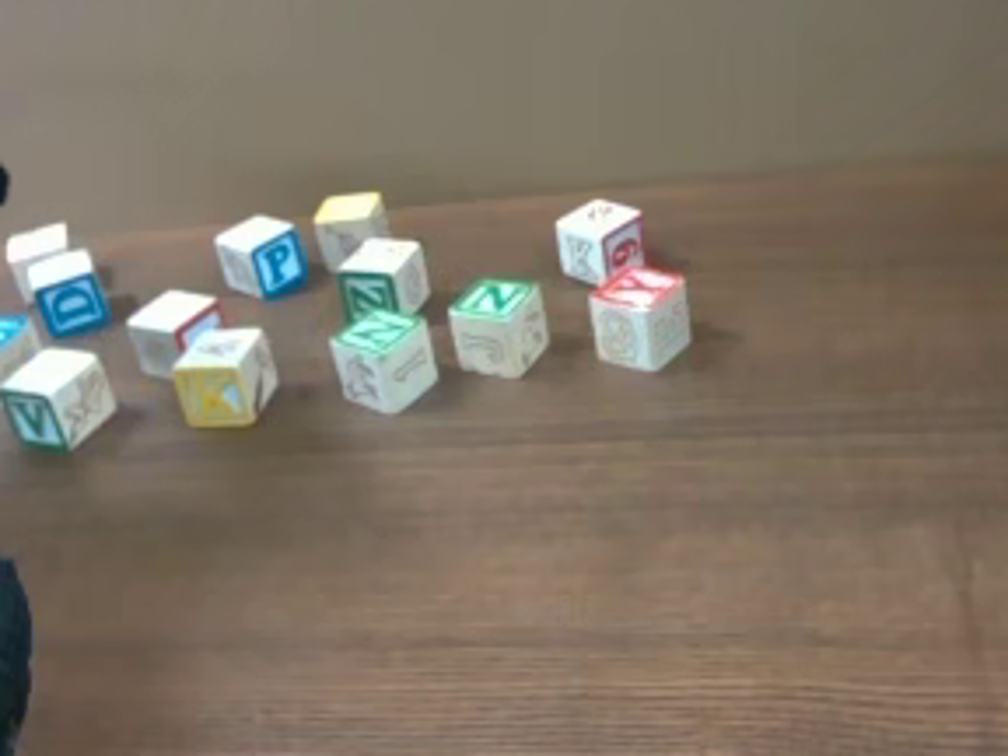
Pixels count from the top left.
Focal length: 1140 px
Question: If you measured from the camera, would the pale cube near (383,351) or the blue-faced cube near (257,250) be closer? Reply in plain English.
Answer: Going with the pale cube.

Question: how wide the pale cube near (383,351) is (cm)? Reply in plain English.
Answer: Maybe 3.8 cm.

